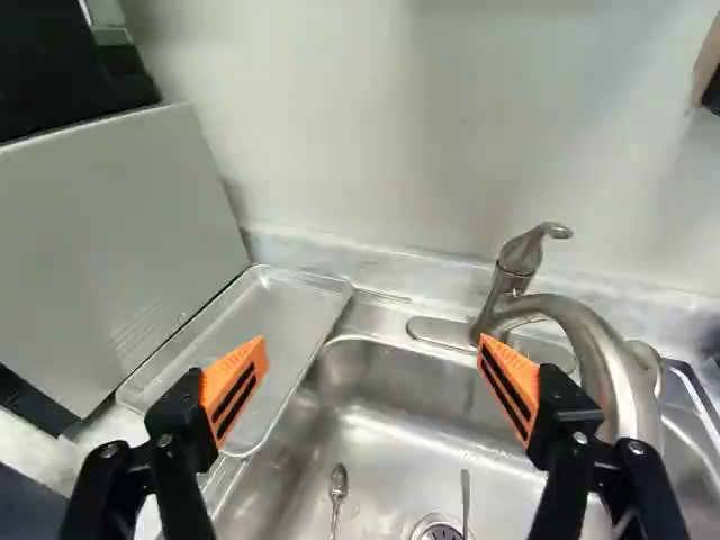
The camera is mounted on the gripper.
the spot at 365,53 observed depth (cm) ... 32.5
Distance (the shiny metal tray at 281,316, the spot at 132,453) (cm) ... 37.9
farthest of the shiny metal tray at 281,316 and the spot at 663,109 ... shiny metal tray at 281,316
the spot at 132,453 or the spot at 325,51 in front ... spot at 132,453
